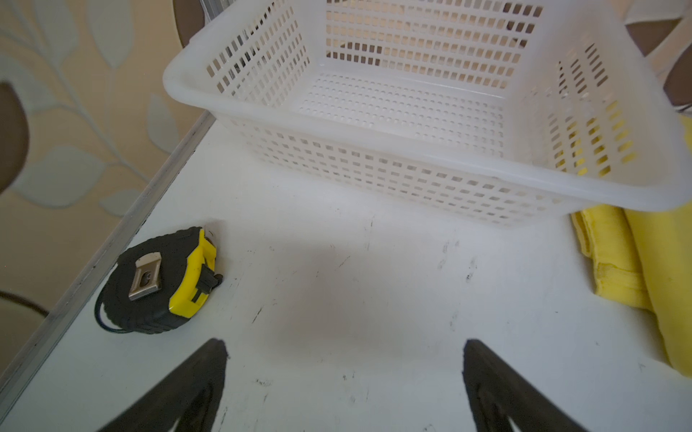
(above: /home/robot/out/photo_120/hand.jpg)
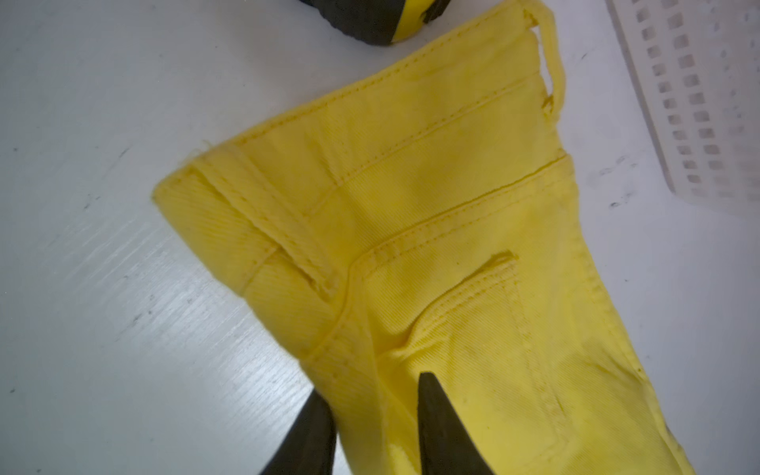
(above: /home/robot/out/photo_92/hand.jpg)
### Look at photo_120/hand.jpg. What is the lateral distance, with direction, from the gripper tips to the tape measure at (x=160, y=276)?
5 in to the left

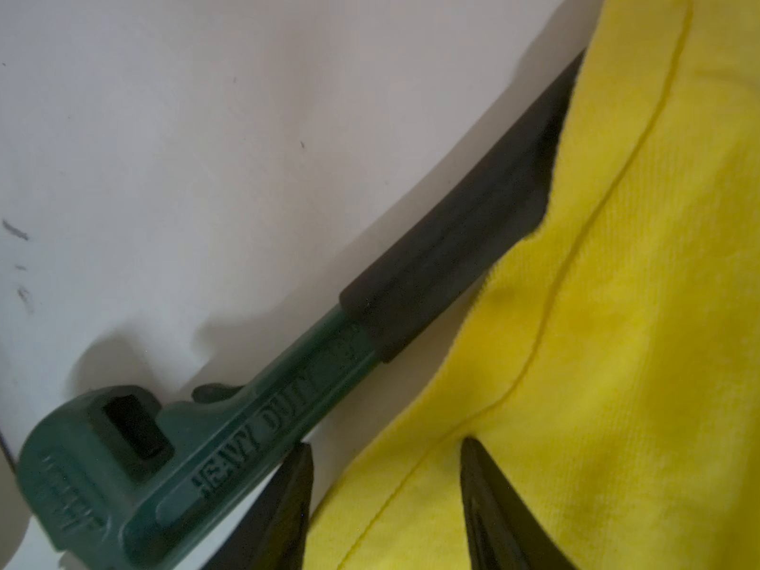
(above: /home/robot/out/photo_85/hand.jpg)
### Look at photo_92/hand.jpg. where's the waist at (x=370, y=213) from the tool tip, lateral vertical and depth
0 in to the left, 1 in up, 3 in forward

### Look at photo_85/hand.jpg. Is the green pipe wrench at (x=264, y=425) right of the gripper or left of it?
left

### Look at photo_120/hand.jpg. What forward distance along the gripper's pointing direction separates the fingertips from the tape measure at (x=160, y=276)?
3 in

